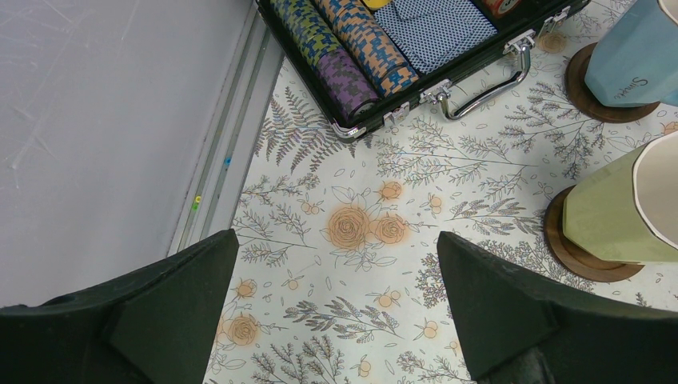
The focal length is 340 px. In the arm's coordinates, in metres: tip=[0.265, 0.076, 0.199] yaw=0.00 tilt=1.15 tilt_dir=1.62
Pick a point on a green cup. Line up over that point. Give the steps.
Green cup: at (620, 211)
Going straight down, the gripper lands at: (361, 268)
Offset right in the picture ≈ 0.173 m
Offset up in the picture ≈ 0.027 m
Picture right, in the arm's axes = (cos(yaw), sin(yaw)) = (cos(0.00), sin(0.00)) = (1.000, 0.000)
Picture up, in the arm's axes = (-sin(yaw), cos(yaw)) = (0.000, 1.000)
Move = offset right × picture right + offset up × picture up = 0.173 × (1.000, 0.000) + 0.027 × (0.000, 1.000) = (0.173, 0.027) m
Goal = tip + move = (0.265, 0.076) + (0.173, 0.027) = (0.438, 0.103) m
Length of the move = √(0.173² + 0.027²) = 0.175 m
Lined up already (within 0.02 m)? 0.175 ≥ 0.02, so no
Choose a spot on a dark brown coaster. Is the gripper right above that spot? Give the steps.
Dark brown coaster: at (606, 114)
Going straight down, the gripper lands at: (361, 268)
Offset right in the picture ≈ 0.241 m
Offset up in the picture ≈ 0.144 m
Picture right, in the arm's axes = (cos(yaw), sin(yaw)) = (cos(0.00), sin(0.00)) = (1.000, 0.000)
Picture up, in the arm's axes = (-sin(yaw), cos(yaw)) = (0.000, 1.000)
Move = offset right × picture right + offset up × picture up = 0.241 × (1.000, 0.000) + 0.144 × (0.000, 1.000) = (0.241, 0.144) m
Goal = tip + move = (0.265, 0.076) + (0.241, 0.144) = (0.506, 0.220) m
Length of the move = √(0.241² + 0.144²) = 0.281 m
Lined up (within 0.02 m)? 0.281 ≥ 0.02, so no
